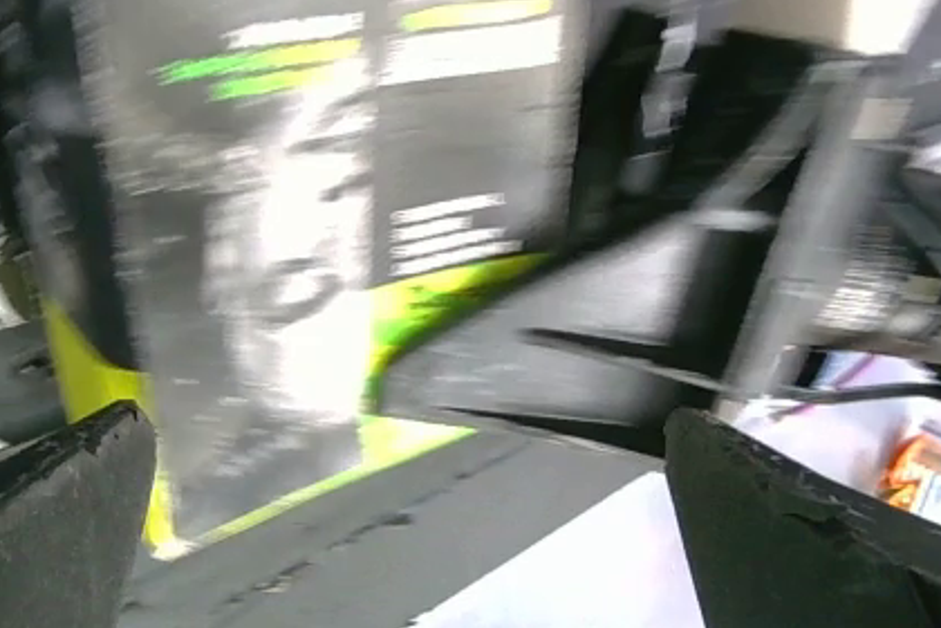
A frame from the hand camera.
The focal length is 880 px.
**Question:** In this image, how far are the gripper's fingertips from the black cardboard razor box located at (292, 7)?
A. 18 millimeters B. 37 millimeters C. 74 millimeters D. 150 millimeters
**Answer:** C

